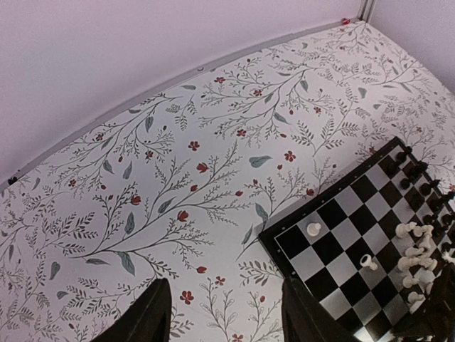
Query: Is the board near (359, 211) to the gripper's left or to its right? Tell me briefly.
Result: The board? right.
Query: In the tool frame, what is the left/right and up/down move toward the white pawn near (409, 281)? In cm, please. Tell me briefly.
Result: The gripper should go 23 cm right and 14 cm down.
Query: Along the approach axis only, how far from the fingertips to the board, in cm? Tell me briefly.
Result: Close to 17 cm.
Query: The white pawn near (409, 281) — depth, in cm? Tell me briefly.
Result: 22 cm or so.
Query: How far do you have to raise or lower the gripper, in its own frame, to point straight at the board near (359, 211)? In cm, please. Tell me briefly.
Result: You'd move 8 cm down.
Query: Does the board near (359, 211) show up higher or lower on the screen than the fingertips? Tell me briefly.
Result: In the camera image, the board near (359, 211) appears higher than the fingertips.
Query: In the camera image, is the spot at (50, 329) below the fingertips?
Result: Yes.
